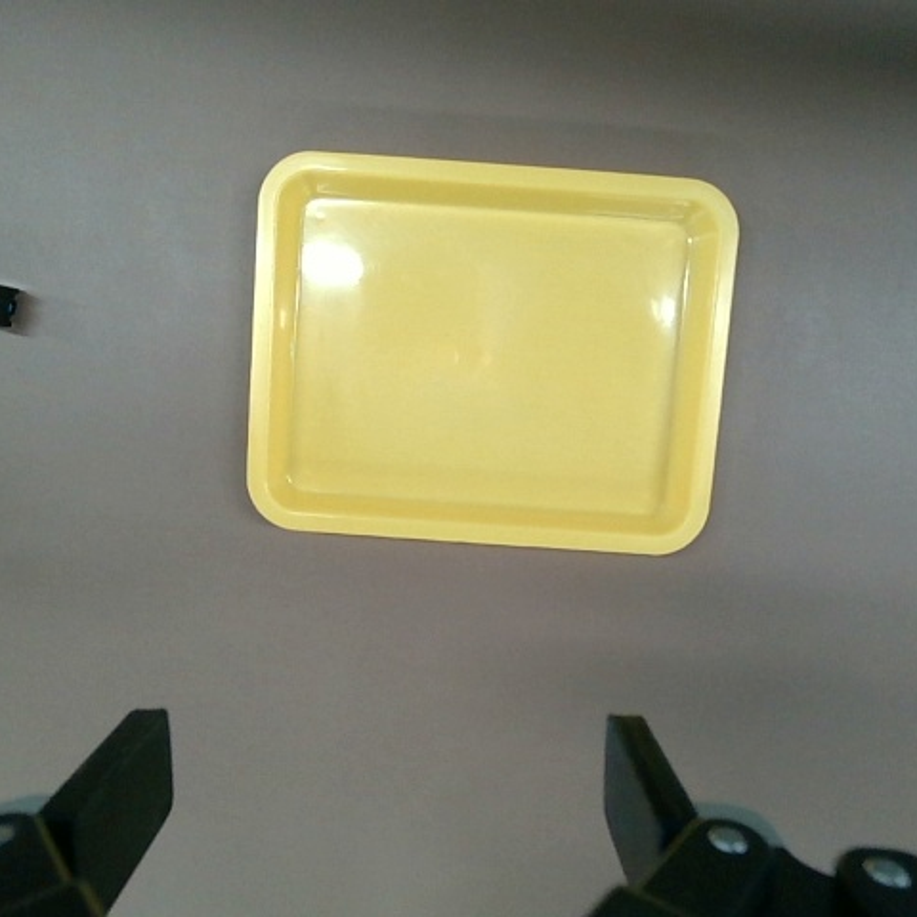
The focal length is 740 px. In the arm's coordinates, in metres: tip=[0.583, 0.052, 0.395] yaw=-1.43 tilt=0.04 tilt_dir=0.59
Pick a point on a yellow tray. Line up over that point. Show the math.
Yellow tray: pixel (491, 352)
Spot straight below the gripper: (434, 497)
Offset right in the picture ~ 0.045 m
Offset up in the picture ~ 0.108 m
Picture right, in the arm's axes = (cos(yaw), sin(yaw)) = (cos(-1.43), sin(-1.43)) = (0.140, -0.990)
Picture up, in the arm's axes = (-sin(yaw), cos(yaw)) = (0.990, 0.140)
Move = offset right * picture right + offset up * picture up = 0.045 * (0.140, -0.990) + 0.108 * (0.990, 0.140) = (0.113, -0.029) m
Target = tip + move = (0.583, 0.052) + (0.113, -0.029) = (0.696, 0.023) m
Length of the move = sqrt(0.113**2 + (-0.029)**2) = 0.117 m
Lined up to begin with (within 0.02 m)? 0.117 >= 0.02, so no
